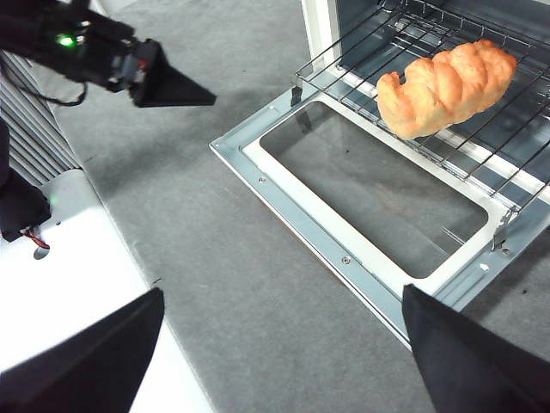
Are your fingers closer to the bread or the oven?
The bread

